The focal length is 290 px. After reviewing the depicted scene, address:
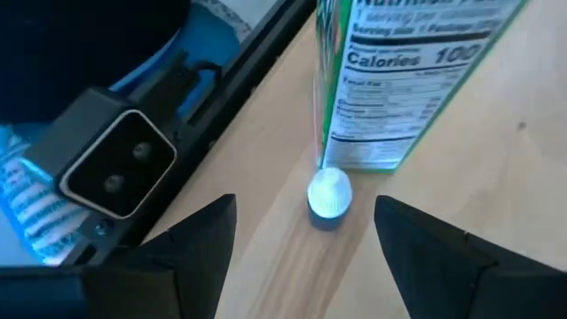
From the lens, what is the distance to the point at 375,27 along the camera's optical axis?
0.070 metres

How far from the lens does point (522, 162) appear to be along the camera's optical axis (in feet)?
0.496

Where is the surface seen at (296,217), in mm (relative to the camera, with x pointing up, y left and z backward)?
(-30, -7, -151)

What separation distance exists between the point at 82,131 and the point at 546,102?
0.235m

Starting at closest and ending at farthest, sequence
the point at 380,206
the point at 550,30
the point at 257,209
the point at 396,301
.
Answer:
the point at 380,206
the point at 396,301
the point at 257,209
the point at 550,30

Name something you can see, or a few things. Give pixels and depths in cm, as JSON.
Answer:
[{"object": "green cardboard cereal box", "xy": [404, 79], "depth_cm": 8.6}, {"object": "small white-capped dropper bottle", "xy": [329, 193], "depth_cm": 11.8}]

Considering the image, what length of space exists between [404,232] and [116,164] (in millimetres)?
116

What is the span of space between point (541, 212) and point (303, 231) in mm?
114

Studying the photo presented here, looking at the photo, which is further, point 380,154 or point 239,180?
point 239,180

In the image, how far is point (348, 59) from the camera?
79 mm

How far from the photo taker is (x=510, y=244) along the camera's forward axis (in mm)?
135

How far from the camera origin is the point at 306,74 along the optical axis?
191mm

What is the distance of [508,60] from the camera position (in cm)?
17.9

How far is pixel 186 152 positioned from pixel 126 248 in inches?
2.32

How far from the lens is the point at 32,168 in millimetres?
110

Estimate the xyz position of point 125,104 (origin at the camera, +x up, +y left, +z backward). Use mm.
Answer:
(23, 67, -122)

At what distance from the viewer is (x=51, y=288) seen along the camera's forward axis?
35 mm

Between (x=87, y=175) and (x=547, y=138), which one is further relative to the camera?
(x=547, y=138)
